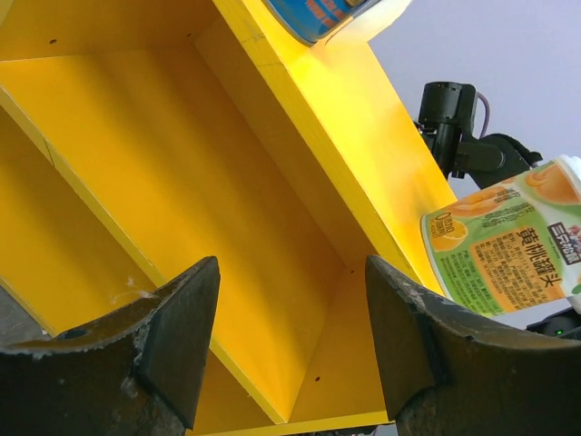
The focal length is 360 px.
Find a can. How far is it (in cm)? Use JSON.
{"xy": [503, 247], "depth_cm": 18.7}
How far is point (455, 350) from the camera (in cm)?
6.6
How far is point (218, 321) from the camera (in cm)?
26.9
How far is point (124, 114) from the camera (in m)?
0.277
